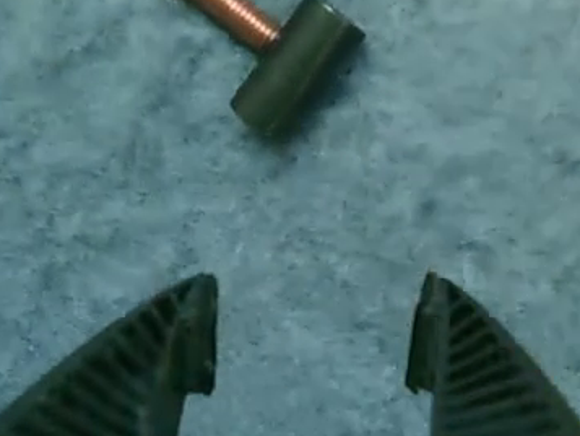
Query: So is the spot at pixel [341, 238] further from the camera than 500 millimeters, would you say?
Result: No.
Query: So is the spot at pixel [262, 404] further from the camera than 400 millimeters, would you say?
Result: No.
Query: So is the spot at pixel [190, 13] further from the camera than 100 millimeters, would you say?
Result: Yes.
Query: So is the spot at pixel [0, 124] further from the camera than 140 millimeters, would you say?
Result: Yes.
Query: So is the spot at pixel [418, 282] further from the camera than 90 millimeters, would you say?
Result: Yes.
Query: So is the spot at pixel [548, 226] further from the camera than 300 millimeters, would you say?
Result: No.
